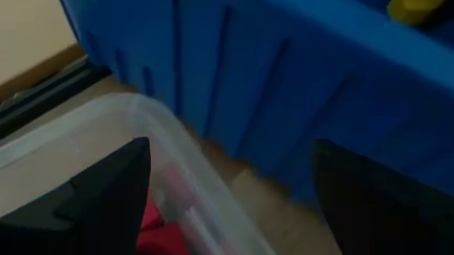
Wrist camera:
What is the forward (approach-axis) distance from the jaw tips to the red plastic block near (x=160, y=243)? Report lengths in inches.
3.1
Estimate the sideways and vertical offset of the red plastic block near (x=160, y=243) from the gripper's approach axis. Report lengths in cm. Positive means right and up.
(-3.9, -11.3)
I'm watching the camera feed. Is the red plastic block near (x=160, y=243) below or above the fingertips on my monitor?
below
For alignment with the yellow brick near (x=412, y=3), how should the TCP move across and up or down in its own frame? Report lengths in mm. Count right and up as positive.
(213, 25)
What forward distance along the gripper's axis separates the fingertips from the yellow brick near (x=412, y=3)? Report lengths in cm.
27.7
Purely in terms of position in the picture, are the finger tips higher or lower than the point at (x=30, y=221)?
higher
